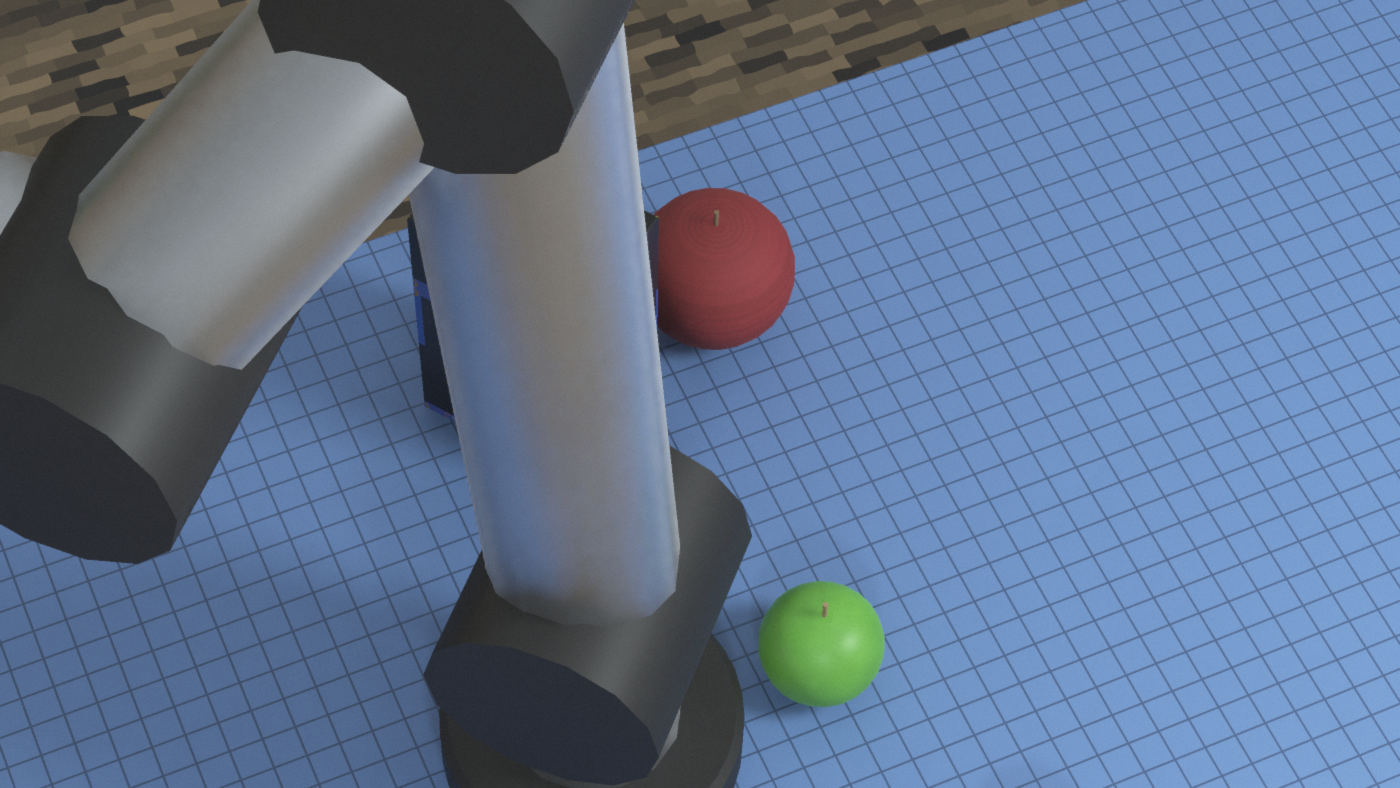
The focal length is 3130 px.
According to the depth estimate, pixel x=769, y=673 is 1.5 metres from the camera.
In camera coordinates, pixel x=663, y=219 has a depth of 1.6 metres.
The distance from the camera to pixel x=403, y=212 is 2.8 metres.
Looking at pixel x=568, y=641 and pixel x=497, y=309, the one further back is pixel x=568, y=641.
